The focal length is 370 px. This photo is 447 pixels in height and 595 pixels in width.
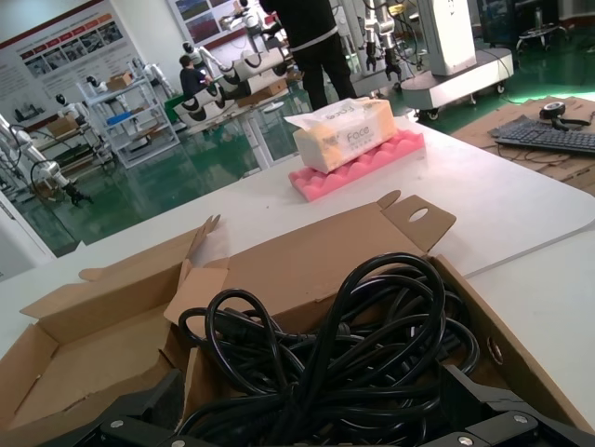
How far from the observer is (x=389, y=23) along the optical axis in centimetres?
222.9

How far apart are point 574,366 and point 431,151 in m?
0.425

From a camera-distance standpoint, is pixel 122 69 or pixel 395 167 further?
pixel 122 69

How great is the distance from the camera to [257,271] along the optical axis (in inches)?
18.25

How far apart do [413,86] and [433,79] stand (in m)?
0.124

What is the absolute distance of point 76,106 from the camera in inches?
242.67

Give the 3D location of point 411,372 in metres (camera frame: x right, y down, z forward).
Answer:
(0.069, 0.091, 0.223)

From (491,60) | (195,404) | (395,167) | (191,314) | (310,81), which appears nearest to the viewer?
(195,404)

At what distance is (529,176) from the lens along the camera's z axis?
0.444 metres

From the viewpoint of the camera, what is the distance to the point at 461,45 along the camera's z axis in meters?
2.044

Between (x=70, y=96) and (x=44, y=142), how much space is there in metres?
0.945

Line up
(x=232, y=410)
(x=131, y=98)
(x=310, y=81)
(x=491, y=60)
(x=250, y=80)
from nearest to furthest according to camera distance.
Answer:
1. (x=232, y=410)
2. (x=250, y=80)
3. (x=491, y=60)
4. (x=310, y=81)
5. (x=131, y=98)

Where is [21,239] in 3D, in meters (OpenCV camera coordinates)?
(-1.659, 0.087, 2.152)

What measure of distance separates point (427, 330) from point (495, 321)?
7.1 cm

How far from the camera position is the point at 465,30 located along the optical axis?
2019 mm

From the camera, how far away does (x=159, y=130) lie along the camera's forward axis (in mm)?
6285

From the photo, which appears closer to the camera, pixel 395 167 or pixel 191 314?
pixel 191 314

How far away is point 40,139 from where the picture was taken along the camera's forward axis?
6295 millimetres

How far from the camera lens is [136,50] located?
6.097 metres

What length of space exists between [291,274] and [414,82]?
7.258 ft

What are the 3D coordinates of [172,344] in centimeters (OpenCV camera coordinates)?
(-12.9, 12.1, 36.9)

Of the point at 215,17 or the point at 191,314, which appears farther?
the point at 215,17

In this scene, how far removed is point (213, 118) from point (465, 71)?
144.3 cm
